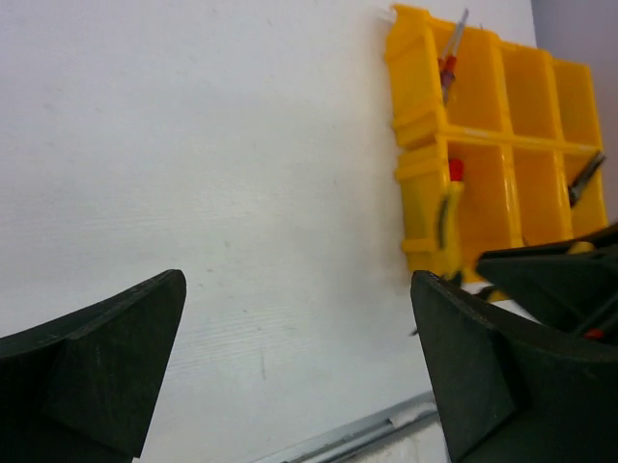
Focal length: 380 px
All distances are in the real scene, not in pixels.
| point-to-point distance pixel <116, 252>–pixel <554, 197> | 55.0cm |
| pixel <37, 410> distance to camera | 7.1cm |
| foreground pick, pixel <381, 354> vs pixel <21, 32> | pixel <21, 32> |
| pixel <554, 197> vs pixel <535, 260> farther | pixel <554, 197> |
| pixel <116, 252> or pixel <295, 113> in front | pixel <116, 252> |
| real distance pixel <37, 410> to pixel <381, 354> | 40.9cm |
